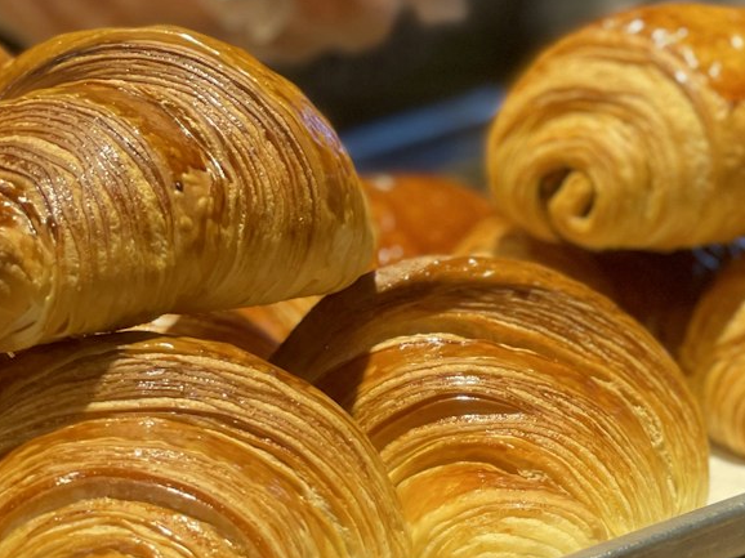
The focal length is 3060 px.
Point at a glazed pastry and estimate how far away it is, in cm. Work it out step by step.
Pixel: (504, 411)
Edge pixels: (308, 316), (700, 504)
Size in the image = √((700 − 308)² + (504 − 316)²) = 435 px
Real size ≈ 9.9 cm
Distance = focal length × real size / size in the image = 3060 × 9.9 / 435 = 69.6 cm
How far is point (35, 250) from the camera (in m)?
0.628
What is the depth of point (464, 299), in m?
0.710
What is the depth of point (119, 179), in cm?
64.7
